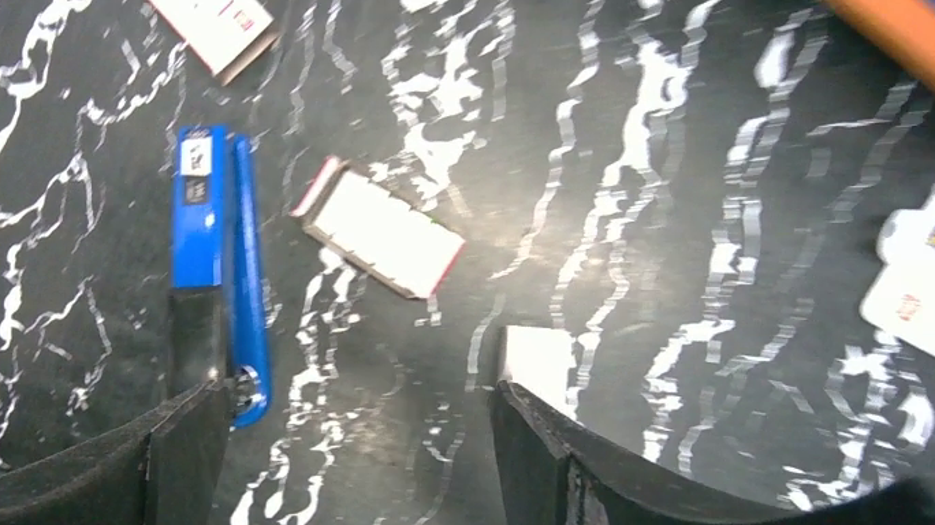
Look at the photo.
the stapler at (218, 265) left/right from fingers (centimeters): left by 6.7
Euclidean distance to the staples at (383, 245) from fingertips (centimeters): 16.8
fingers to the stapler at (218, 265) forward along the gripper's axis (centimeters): 11.0
